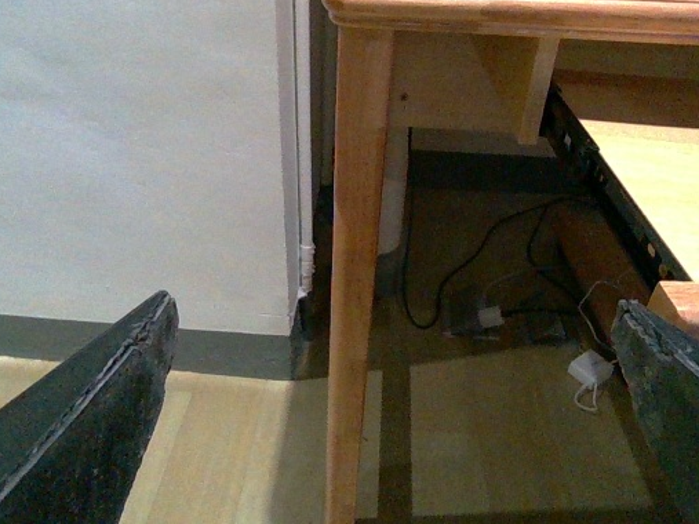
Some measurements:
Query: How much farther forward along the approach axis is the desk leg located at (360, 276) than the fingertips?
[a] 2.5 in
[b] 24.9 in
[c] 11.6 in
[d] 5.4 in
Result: [c] 11.6 in
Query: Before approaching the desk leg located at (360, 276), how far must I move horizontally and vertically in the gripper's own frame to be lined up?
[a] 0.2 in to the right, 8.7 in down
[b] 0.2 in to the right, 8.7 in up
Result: [a] 0.2 in to the right, 8.7 in down
